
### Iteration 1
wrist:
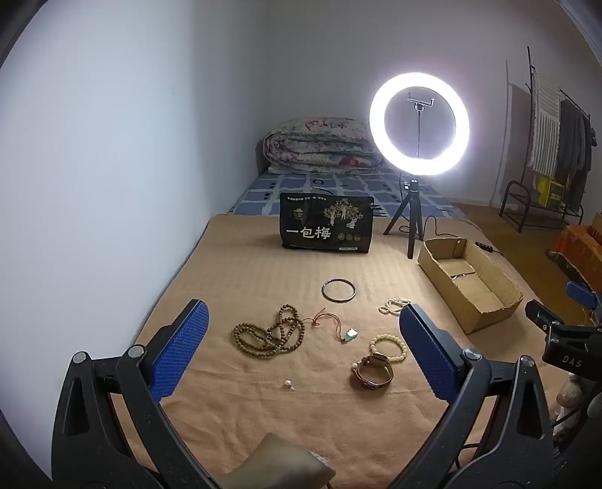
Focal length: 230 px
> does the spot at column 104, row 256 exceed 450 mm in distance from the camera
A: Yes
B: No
B
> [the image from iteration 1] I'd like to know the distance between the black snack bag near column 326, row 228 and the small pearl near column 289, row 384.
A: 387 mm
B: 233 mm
A

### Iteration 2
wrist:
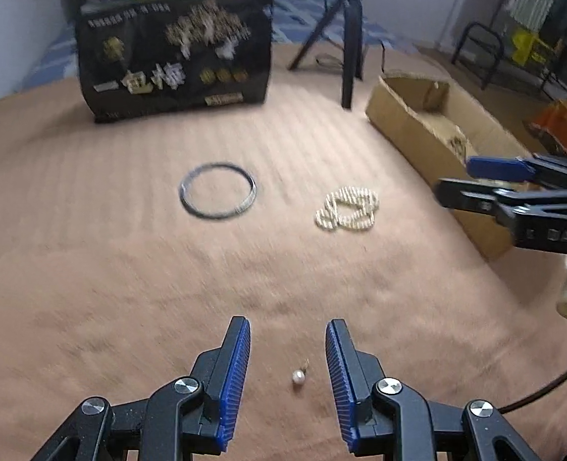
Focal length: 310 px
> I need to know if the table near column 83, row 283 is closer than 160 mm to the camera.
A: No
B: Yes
A
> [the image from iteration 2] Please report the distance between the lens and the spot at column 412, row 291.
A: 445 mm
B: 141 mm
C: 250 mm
C
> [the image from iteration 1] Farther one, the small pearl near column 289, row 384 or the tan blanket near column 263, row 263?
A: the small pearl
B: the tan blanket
B
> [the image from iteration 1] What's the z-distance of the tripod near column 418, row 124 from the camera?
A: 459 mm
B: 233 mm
A
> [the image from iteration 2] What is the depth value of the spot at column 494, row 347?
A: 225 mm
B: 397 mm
A
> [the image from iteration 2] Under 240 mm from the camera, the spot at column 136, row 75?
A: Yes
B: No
B
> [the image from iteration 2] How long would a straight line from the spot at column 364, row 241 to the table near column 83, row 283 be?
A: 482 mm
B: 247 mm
B
